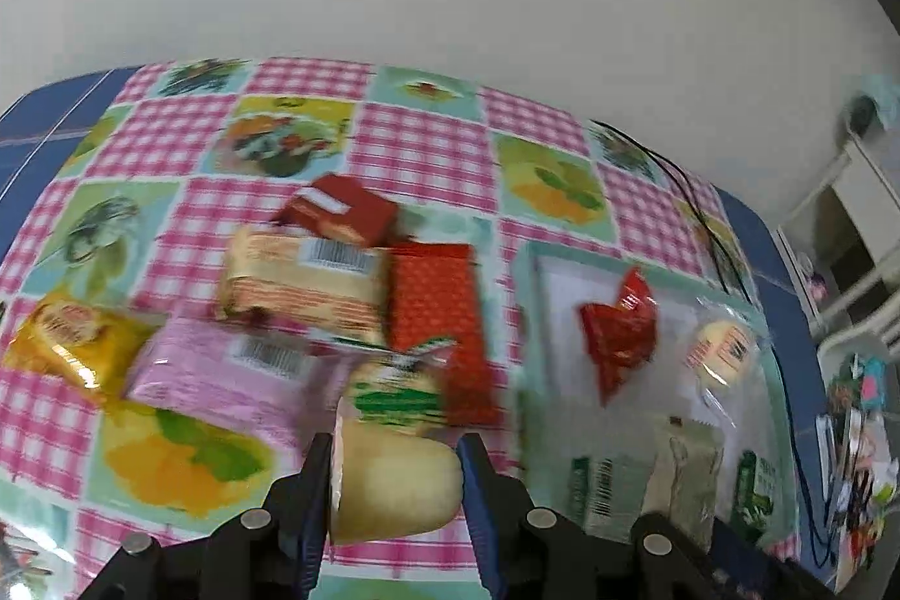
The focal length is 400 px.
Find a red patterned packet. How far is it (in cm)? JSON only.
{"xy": [432, 276], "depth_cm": 24.7}
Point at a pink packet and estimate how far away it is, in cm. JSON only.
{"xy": [256, 384], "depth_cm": 17.7}
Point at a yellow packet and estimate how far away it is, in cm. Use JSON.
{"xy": [83, 344], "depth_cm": 15.9}
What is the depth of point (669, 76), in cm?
31.5
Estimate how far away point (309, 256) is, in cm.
20.9
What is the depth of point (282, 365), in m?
0.19
